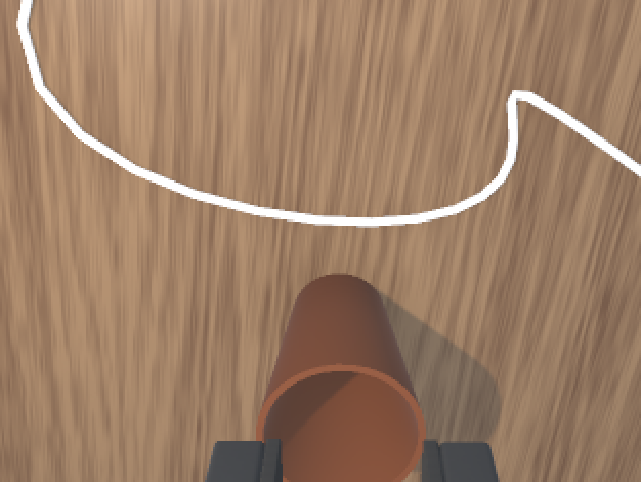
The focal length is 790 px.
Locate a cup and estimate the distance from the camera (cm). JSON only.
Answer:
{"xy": [343, 411], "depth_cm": 38.0}

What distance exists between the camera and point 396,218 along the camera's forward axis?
389 mm

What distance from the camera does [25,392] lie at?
0.437 m

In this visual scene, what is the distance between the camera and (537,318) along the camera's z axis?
1.360ft

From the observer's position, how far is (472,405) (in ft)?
1.432

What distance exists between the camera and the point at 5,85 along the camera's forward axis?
0.370 meters

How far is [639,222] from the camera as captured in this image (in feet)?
1.287
